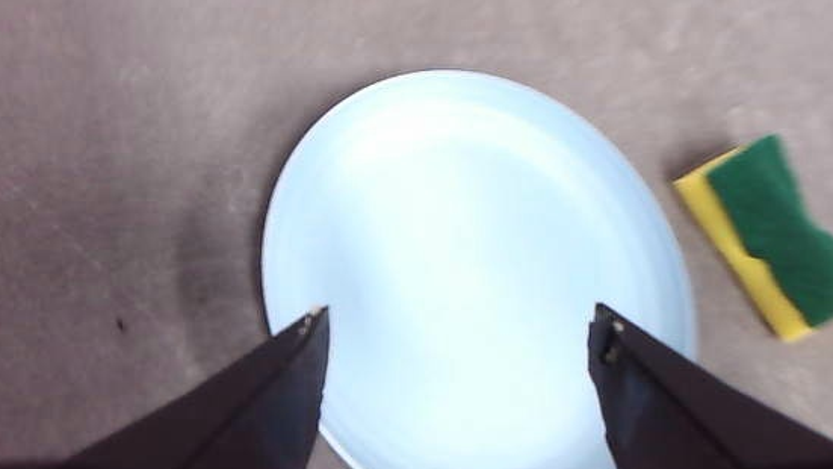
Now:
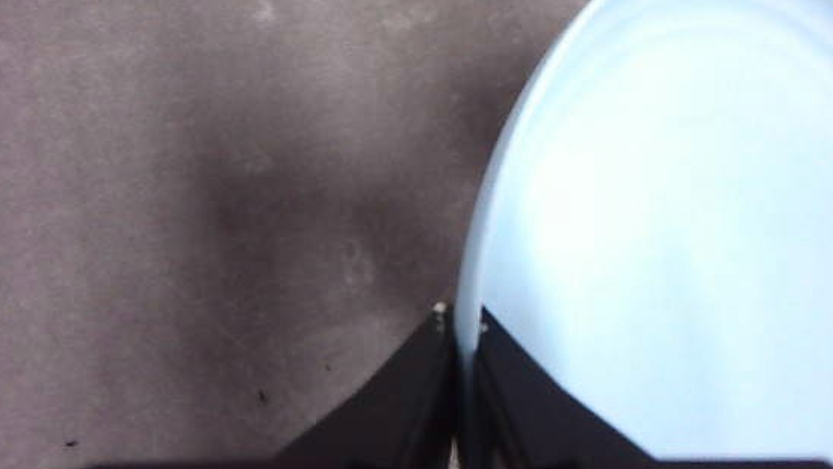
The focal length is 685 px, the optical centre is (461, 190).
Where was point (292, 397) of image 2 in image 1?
[156, 327]
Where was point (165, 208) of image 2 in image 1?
[17, 105]
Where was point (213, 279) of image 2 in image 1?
[71, 190]
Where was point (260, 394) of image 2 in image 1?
[118, 321]
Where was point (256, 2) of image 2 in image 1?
out of view
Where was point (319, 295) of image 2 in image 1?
[197, 221]
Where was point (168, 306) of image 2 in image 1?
[11, 214]
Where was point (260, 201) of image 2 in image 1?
[135, 114]
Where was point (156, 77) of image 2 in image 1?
out of view
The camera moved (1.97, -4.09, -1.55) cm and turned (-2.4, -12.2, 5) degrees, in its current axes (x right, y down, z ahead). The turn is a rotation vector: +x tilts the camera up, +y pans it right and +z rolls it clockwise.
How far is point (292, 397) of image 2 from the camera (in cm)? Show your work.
In image 1: (156, 327)
Lens distortion: small
With the camera's turn undone = (156, 327) rotated by (2.4, 12.2, -5) degrees = (330, 307)
Disparity in y = 307 - 397 = -90 px
Pixels from centre = 307 - 190 = 117 px
Depth = (focal length * move down - pixels from centre * move ahead) / disparity = (685 * (-4.09) - 117 * (-1.55)) / (-90) = (-2801.65 - (-181.35)) / (-90) = -2620.3 / (-90) = 29.1 cm
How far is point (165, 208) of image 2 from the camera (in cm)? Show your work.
In image 1: (17, 105)
Lens distortion: small
With the camera's turn undone = (17, 105) rotated by (2.4, 12.2, -5) degrees = (194, 115)
Disparity in y = 115 - 208 = -93 px
Pixels from centre = 115 - 190 = -75 px
Depth = (focal length * move down - pixels from centre * move ahead) / disparity = (685 * (-4.09) - (-75) * (-1.55)) / (-93) = (-2801.65 - 116.25) / (-93) = -2917.9 / (-93) = 31.4 cm
